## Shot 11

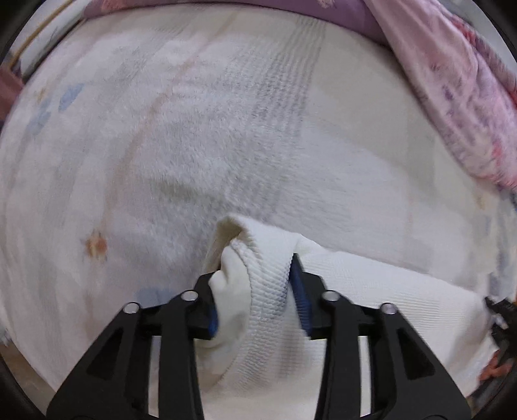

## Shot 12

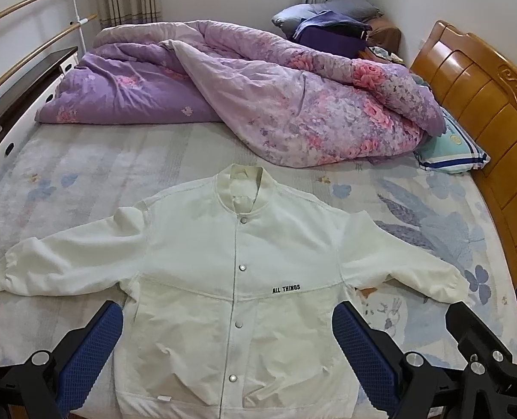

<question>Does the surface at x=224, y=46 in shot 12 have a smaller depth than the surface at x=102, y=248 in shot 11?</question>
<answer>No.</answer>
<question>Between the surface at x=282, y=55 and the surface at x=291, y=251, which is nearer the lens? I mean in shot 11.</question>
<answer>surface at x=291, y=251</answer>
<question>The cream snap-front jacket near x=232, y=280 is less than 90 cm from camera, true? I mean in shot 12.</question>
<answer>Yes.</answer>
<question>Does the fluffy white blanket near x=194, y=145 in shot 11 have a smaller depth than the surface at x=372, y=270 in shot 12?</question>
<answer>Yes.</answer>
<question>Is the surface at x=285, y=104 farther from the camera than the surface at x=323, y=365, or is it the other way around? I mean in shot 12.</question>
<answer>surface at x=285, y=104</answer>
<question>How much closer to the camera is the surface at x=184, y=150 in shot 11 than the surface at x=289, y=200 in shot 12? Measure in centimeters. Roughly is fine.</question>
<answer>51</answer>
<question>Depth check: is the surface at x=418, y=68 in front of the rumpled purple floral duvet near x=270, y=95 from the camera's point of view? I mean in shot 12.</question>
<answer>No.</answer>
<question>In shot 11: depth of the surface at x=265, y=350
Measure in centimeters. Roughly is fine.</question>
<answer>11</answer>
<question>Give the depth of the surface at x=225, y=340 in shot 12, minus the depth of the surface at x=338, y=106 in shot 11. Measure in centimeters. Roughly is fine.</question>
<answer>26</answer>
